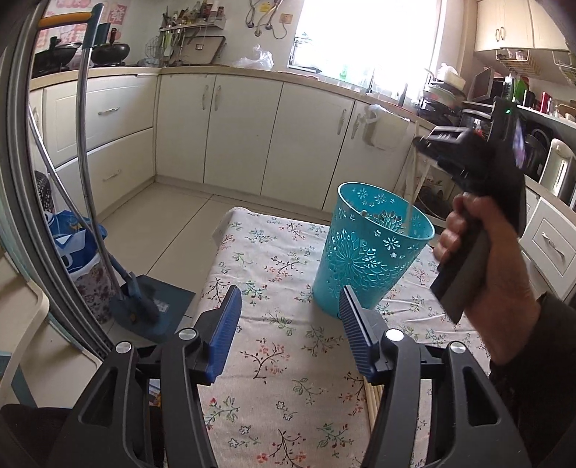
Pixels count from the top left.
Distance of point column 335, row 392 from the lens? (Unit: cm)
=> 20.6
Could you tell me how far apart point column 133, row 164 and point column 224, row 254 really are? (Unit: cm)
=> 114.3
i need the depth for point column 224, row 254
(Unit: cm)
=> 35.2
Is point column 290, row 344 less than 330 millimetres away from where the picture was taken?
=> yes
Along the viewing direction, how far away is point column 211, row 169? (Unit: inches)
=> 50.3
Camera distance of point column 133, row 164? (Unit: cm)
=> 104.9
